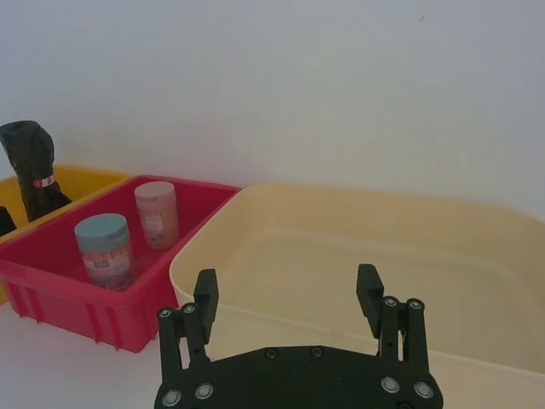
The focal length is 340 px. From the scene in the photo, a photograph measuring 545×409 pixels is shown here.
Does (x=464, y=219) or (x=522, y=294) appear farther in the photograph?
(x=464, y=219)

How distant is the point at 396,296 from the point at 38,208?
463mm

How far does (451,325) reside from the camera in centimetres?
32.3

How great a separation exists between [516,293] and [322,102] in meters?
0.30

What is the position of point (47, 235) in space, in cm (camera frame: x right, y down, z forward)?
(-25.4, 3.5, 37.1)

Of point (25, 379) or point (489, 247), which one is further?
point (489, 247)

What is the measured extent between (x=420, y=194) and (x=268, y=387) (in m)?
0.37

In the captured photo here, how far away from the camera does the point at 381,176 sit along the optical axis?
1.385 feet

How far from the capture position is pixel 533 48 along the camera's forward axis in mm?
316

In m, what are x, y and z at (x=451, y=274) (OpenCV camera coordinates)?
(0.207, 0.082, 0.387)

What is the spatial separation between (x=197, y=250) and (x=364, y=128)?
240 mm

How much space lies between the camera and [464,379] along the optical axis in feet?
0.64

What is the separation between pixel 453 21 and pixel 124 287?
1.423 ft

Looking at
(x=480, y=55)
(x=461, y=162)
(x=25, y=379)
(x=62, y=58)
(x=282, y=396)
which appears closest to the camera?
(x=282, y=396)

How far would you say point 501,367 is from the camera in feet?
0.61

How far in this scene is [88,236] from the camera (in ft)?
1.06

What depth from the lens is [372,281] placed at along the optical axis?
0.525ft

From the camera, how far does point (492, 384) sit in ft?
0.63

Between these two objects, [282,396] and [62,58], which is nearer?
[282,396]

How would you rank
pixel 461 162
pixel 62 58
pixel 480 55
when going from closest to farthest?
pixel 480 55
pixel 461 162
pixel 62 58

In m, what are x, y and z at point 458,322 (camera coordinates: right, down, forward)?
(0.181, 0.116, 0.326)

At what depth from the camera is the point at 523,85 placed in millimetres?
332

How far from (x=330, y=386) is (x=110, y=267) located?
0.30 m
